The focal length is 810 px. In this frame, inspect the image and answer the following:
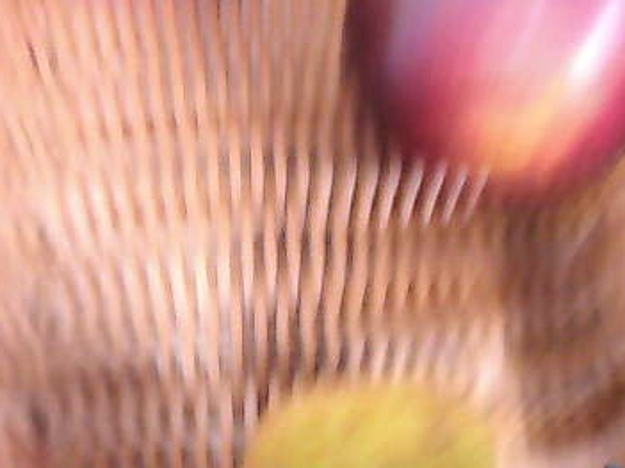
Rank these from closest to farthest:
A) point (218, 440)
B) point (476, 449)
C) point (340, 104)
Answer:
point (476, 449) < point (218, 440) < point (340, 104)

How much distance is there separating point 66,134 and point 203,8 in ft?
0.153

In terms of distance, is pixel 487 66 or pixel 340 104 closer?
pixel 487 66

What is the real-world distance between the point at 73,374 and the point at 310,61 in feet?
0.311

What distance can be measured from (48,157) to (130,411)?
6.4 cm

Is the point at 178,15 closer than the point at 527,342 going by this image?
No

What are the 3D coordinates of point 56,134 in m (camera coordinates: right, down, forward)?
(-0.061, -0.024, 0.203)

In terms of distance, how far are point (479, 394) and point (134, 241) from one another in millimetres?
90

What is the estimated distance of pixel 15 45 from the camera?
8.12 inches

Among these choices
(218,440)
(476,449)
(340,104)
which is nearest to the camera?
(476,449)

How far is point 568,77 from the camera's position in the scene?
0.149m

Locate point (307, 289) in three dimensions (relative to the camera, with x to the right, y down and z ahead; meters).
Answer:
(-0.001, 0.013, 0.194)

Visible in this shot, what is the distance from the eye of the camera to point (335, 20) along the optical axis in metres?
0.210

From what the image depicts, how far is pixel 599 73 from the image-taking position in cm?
14.9

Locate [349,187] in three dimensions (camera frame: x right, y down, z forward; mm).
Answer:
(9, -11, 200)

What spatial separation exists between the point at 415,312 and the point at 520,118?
58mm

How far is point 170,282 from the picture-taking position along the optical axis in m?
0.194

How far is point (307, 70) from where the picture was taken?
0.679 feet

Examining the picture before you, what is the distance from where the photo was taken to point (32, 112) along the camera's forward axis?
0.677ft

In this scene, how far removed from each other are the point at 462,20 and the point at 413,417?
2.89 inches

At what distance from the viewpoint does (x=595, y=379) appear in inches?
7.30

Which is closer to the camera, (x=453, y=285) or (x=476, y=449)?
(x=476, y=449)

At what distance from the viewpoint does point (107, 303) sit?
0.192 metres
